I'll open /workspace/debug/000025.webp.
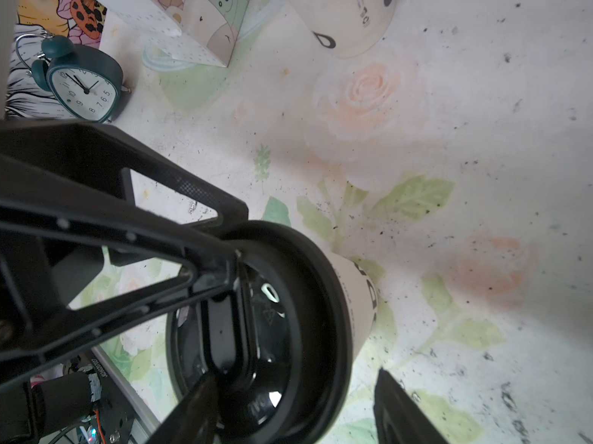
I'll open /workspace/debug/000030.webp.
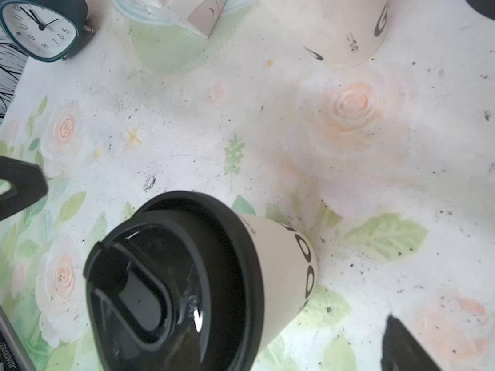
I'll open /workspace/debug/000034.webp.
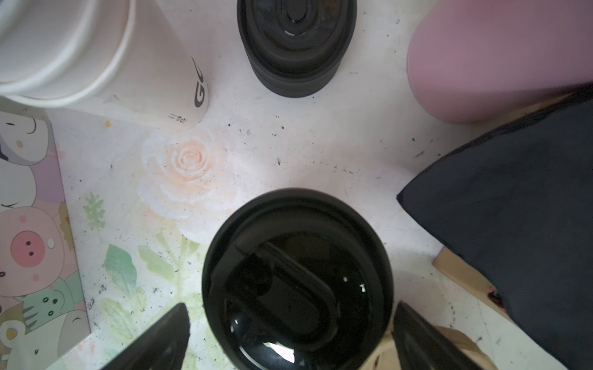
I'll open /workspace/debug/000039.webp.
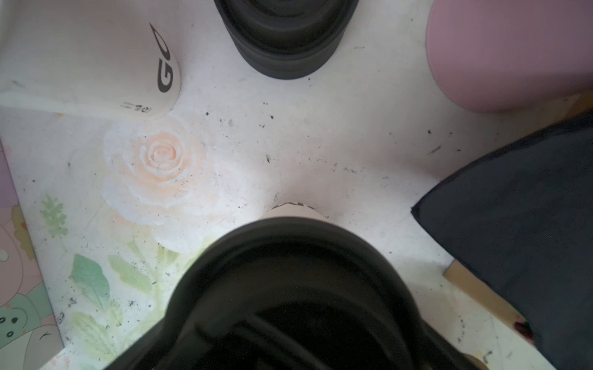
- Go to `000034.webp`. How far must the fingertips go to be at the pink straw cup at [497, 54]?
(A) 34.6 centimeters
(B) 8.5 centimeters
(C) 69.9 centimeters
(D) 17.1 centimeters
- (D) 17.1 centimeters
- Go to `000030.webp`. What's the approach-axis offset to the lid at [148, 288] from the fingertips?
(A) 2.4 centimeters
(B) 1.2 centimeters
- (A) 2.4 centimeters
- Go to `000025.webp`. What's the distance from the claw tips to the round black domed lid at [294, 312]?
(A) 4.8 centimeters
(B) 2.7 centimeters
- (B) 2.7 centimeters
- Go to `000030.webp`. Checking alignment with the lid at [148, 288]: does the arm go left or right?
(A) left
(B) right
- (A) left
